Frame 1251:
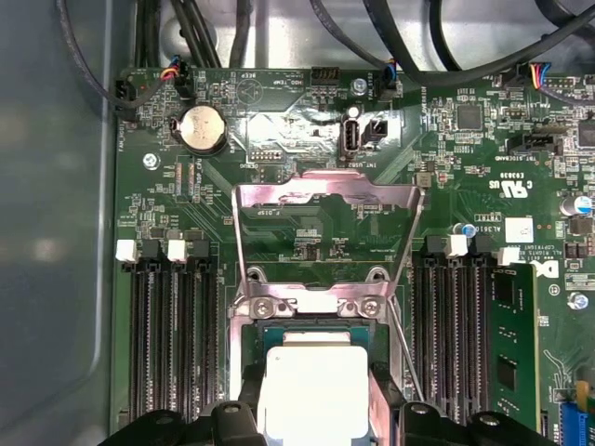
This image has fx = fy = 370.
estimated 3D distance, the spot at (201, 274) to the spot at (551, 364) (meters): 0.16
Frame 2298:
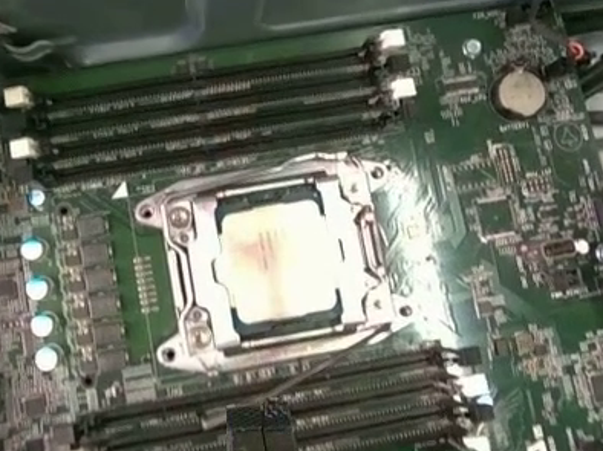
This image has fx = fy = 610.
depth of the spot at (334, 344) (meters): 0.24
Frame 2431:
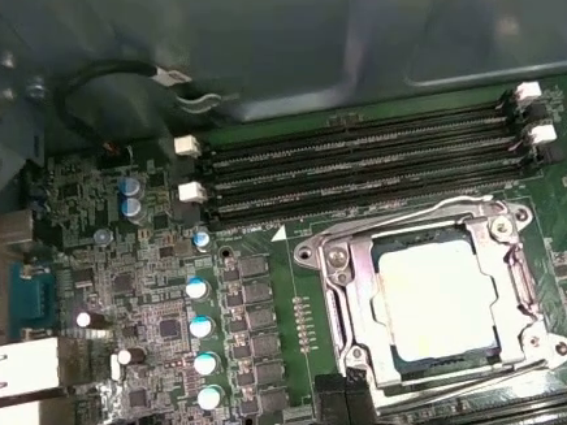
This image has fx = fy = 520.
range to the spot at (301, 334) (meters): 0.21
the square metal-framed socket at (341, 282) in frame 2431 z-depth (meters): 0.21
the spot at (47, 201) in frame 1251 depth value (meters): 0.12
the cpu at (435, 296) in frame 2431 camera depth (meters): 0.20
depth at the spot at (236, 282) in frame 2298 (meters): 0.23
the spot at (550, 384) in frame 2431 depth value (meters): 0.20
